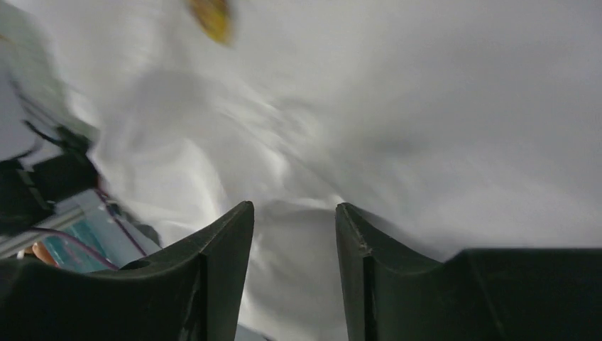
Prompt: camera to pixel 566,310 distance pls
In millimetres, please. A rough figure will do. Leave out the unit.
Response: 30

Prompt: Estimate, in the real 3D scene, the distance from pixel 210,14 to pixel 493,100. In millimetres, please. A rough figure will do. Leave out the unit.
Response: 124

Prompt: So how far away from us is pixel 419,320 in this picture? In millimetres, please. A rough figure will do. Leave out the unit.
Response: 48

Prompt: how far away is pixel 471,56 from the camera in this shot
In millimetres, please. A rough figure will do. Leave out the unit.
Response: 81

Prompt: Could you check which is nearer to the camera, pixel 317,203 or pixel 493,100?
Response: pixel 493,100

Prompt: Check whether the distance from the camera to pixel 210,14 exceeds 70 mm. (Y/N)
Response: Y

